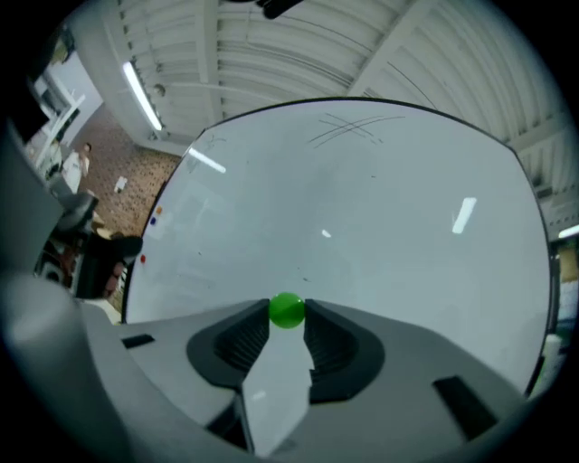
* **the spot at pixel (377, 249)-to-spot at pixel (165, 246) depth gap (inches):** 5.2
* **the spot at pixel (268, 270) camera depth (inches):** 6.8
* **camera depth of the spot at pixel (363, 217) (inches):** 6.2
* **further back: the spot at pixel (275, 335) or the spot at pixel (365, 186):** spot at pixel (365, 186)
